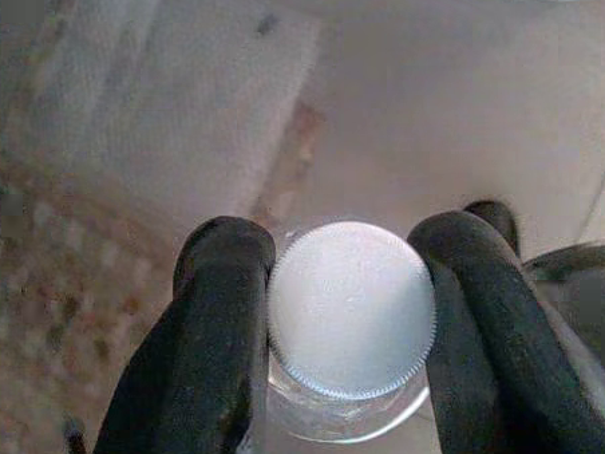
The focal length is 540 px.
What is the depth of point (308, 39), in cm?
63.6
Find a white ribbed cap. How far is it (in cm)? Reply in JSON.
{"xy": [350, 288], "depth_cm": 8.5}
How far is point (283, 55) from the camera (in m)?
0.643
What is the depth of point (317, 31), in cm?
63.4
